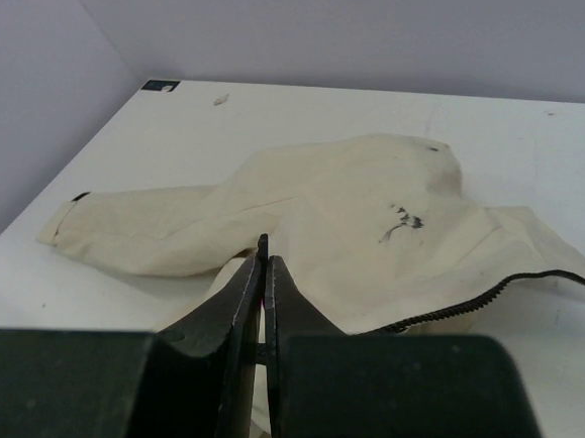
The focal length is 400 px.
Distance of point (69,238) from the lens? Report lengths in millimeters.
Approximately 574 millimeters.

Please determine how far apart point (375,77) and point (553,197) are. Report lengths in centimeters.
The distance is about 29.6 centimeters.

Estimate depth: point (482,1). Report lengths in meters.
It's 0.419 meters away.

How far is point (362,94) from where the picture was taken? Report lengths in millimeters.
Point (362,94) sits about 586 millimeters away.

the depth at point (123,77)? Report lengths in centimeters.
85.9 centimeters or so.

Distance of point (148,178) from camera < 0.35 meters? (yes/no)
No.

